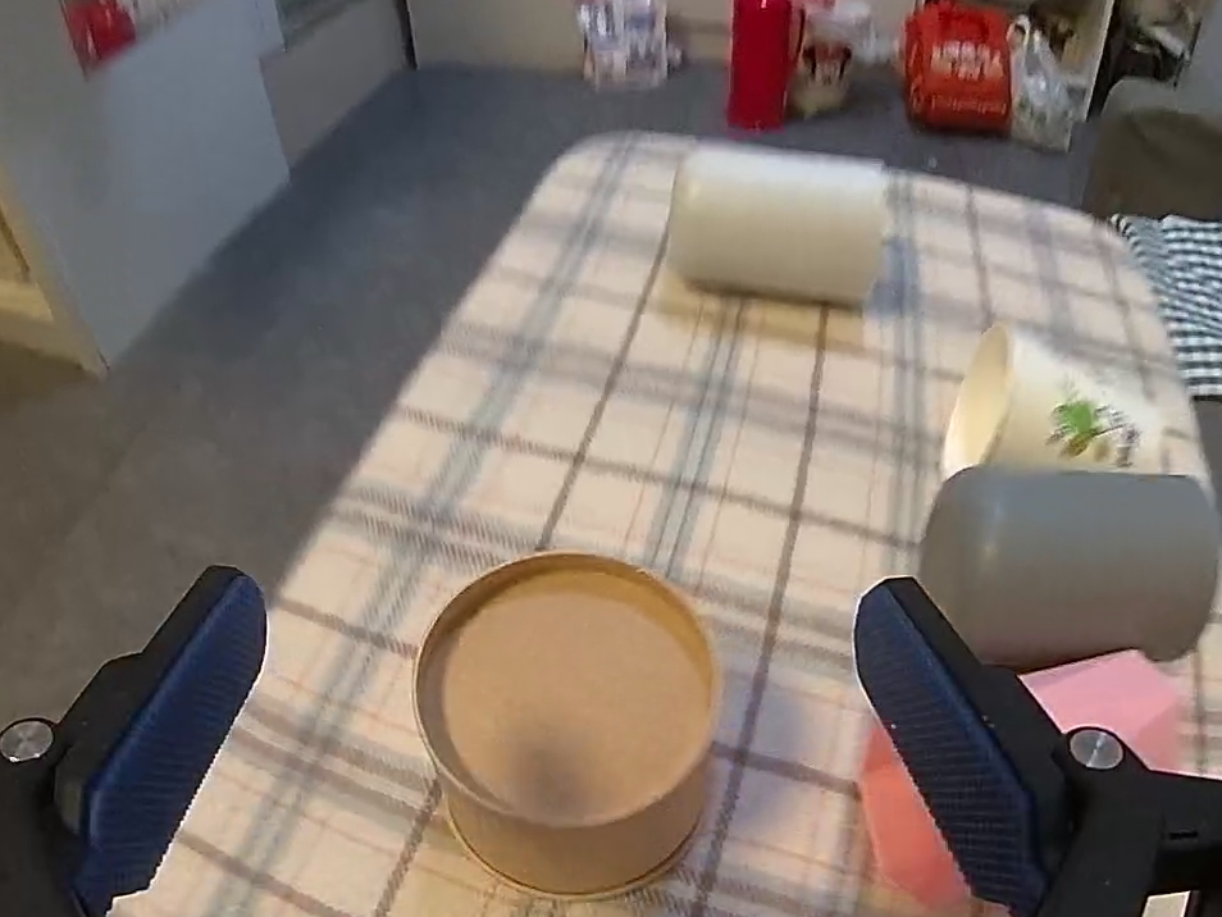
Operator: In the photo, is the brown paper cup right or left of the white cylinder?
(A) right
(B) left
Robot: B
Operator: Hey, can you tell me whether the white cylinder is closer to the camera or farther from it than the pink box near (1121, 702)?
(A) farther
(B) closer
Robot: A
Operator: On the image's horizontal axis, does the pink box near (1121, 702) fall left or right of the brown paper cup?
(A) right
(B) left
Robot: A
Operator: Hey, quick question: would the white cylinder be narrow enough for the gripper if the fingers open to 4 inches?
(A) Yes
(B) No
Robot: A
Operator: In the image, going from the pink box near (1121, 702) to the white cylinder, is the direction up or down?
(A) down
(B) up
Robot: B
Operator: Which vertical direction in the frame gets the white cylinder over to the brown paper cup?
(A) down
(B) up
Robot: A
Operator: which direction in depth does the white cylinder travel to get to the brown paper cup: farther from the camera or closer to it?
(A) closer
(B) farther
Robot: A
